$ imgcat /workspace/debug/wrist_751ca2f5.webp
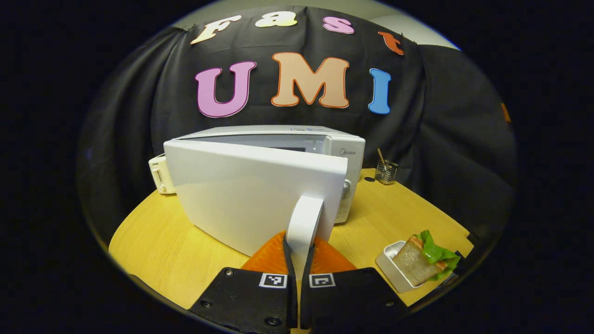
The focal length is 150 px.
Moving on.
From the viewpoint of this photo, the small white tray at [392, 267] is 7 inches away.
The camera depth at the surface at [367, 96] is 24 inches.
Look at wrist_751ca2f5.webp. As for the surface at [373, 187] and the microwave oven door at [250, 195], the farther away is the surface at [373, 187].
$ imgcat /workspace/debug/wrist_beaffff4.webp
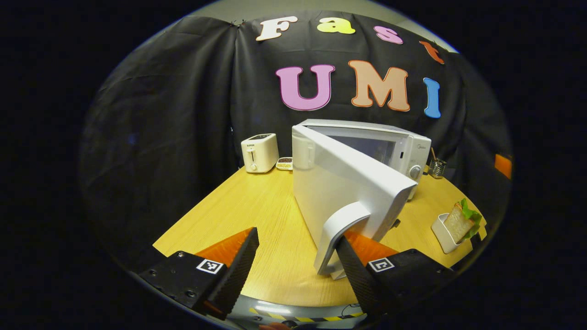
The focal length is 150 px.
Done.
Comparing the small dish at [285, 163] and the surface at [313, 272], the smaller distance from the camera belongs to the surface at [313, 272].
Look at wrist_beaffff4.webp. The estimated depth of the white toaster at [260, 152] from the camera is 23 inches.
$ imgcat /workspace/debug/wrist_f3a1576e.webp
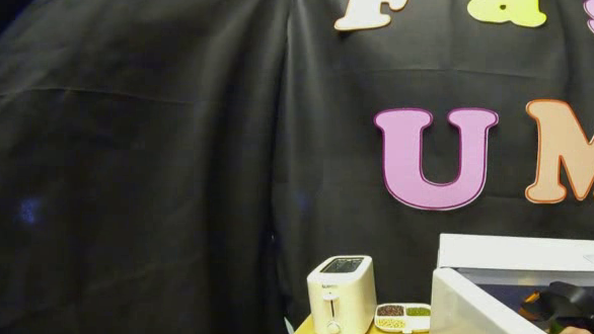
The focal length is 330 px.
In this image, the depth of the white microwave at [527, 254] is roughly 16 inches.
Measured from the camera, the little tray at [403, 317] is 24 inches away.
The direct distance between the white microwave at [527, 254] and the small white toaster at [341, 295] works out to 14 inches.
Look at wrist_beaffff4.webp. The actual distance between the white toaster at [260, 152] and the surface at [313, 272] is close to 20 inches.
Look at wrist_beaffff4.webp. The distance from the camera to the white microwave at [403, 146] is 13 inches.
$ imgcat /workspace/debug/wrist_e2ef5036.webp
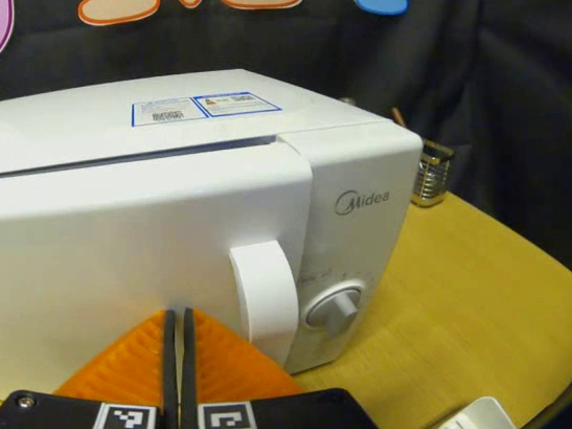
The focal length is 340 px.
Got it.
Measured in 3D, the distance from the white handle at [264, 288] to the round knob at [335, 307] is 3 inches.
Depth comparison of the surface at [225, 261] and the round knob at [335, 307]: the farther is the round knob at [335, 307].
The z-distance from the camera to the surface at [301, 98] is 8 inches.
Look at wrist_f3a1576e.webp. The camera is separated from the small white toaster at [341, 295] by 23 inches.
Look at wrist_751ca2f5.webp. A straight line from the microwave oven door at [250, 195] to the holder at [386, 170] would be 24 inches long.
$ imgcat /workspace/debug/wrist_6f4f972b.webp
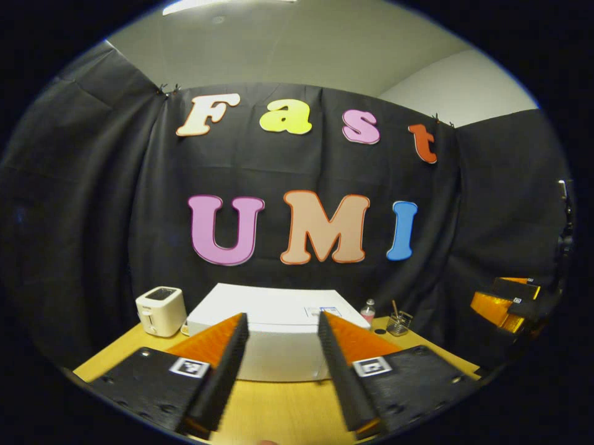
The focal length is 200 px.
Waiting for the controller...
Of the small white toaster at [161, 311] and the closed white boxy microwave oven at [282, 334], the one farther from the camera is the small white toaster.
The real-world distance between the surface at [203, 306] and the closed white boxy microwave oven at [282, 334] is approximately 8 inches.
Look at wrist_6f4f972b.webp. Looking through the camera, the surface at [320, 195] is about 30 inches away.
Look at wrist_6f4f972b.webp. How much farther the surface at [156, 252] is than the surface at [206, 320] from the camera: 14 inches.
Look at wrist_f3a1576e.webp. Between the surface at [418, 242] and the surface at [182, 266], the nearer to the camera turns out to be the surface at [182, 266].
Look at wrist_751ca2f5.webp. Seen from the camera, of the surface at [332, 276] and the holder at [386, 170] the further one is the holder at [386, 170].
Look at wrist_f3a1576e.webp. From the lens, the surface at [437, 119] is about 31 inches away.
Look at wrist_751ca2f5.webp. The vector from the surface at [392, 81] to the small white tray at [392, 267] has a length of 37 inches.
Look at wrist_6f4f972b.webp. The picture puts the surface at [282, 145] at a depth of 30 inches.
